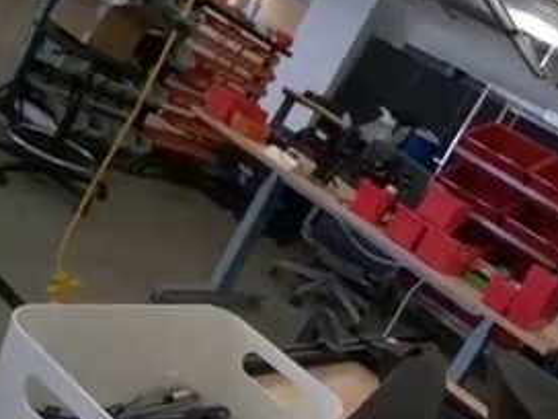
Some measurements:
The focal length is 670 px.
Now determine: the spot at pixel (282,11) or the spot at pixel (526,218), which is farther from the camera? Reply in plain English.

Ranking the spot at pixel (282,11) and the spot at pixel (526,218) by depth, the farther comes out as the spot at pixel (282,11).

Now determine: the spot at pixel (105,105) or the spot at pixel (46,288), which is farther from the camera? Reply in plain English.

Ranking the spot at pixel (105,105) and the spot at pixel (46,288) by depth, the farther comes out as the spot at pixel (105,105).

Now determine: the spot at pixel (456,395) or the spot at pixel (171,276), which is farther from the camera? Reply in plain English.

Ranking the spot at pixel (456,395) and the spot at pixel (171,276) by depth, the farther comes out as the spot at pixel (171,276).

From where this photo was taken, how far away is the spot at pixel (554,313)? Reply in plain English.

The estimated depth of the spot at pixel (554,313) from the camera is 221 cm.

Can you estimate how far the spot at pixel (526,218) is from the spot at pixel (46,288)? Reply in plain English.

Going straight from the spot at pixel (46,288) to the spot at pixel (526,218) covers 250 cm.

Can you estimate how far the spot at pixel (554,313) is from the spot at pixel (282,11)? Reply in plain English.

The actual distance between the spot at pixel (282,11) and the spot at pixel (554,313) is close to 383 cm.

